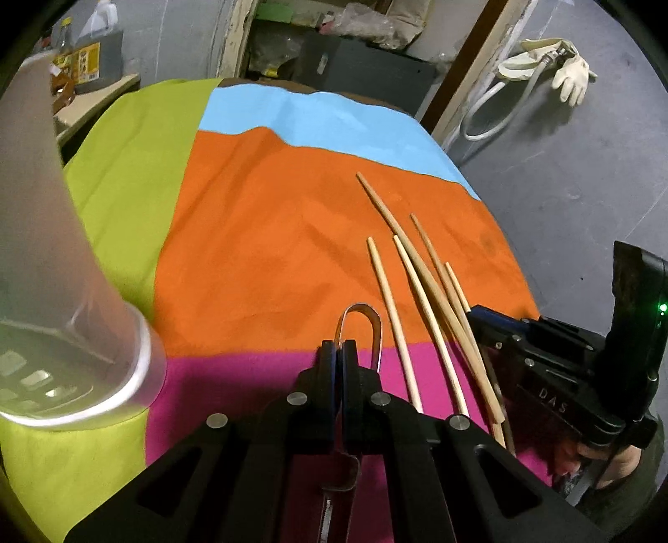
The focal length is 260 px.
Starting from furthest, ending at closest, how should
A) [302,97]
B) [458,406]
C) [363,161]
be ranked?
[302,97] → [363,161] → [458,406]

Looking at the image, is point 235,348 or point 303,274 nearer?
point 235,348

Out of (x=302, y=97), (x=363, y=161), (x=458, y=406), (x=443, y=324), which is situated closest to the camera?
(x=458, y=406)

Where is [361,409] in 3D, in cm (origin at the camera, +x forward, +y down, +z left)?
(7.4, 4.1, -0.8)

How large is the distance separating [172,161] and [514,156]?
88.6 cm

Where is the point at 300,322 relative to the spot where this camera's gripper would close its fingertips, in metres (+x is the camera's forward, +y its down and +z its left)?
(0.003, -0.013, 0.018)

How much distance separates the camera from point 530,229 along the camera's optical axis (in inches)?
23.55

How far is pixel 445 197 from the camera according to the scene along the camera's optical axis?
0.256 m

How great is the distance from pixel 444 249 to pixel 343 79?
0.956m

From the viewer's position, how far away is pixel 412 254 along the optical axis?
184 millimetres

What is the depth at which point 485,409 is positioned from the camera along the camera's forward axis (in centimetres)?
13.3

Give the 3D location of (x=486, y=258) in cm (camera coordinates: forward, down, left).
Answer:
(23.0, -2.4, -15.5)

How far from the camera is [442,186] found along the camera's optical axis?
26.5 centimetres

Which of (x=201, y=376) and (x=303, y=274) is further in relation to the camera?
(x=303, y=274)

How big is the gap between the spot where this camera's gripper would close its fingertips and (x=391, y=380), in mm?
37

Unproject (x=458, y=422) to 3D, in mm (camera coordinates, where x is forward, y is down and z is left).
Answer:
(63, 43, -37)

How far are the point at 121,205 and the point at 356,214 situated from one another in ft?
0.586

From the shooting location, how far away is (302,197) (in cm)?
18.1

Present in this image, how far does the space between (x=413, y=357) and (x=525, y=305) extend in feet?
0.546

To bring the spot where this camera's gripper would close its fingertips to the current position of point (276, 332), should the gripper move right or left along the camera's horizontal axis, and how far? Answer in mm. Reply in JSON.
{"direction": "left", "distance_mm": 30}

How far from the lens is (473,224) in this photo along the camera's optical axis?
251 mm

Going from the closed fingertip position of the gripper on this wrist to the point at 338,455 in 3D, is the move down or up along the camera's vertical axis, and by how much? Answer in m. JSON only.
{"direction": "down", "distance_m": 0.048}

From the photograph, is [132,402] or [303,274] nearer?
[132,402]

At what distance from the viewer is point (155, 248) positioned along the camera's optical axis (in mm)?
126

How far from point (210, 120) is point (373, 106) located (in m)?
0.262

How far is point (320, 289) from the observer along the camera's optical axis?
0.149 metres

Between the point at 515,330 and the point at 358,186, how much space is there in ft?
0.570
